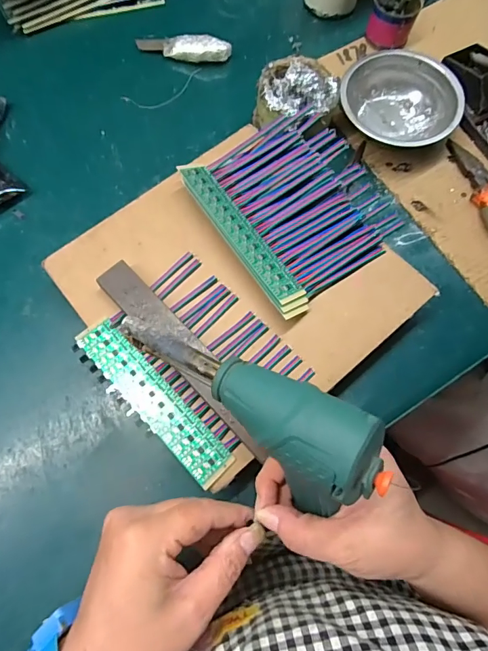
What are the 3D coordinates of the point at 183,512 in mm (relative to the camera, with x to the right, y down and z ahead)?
(-35, 107, 243)

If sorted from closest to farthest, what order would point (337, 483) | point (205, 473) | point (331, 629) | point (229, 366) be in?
1. point (337, 483)
2. point (229, 366)
3. point (331, 629)
4. point (205, 473)

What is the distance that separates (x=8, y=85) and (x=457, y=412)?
0.836 metres

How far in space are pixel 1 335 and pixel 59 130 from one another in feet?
0.837

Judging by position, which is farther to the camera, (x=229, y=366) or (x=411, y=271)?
(x=411, y=271)

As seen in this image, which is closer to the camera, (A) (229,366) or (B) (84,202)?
(A) (229,366)

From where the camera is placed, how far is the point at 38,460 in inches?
14.13

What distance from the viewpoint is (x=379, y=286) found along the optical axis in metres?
0.378

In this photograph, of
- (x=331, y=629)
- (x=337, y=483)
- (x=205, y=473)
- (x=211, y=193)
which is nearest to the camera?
(x=337, y=483)

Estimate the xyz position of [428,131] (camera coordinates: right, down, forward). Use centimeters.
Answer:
(21.0, -22.3, 46.7)

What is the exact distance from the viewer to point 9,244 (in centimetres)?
41.9

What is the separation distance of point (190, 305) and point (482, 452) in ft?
2.119

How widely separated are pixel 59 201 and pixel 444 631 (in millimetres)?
484

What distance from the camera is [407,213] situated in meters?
0.449

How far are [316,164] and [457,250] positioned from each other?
17.4cm

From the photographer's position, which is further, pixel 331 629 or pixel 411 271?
pixel 411 271

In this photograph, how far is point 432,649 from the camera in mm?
244

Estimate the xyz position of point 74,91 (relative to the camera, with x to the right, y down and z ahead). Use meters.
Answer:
(-0.212, -0.293, 0.490)

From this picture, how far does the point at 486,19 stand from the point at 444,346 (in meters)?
0.451

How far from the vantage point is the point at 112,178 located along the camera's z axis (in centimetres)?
44.8

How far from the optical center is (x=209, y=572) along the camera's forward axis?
240mm

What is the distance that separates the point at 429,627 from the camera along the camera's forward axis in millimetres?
257

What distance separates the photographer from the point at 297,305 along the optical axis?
354 mm
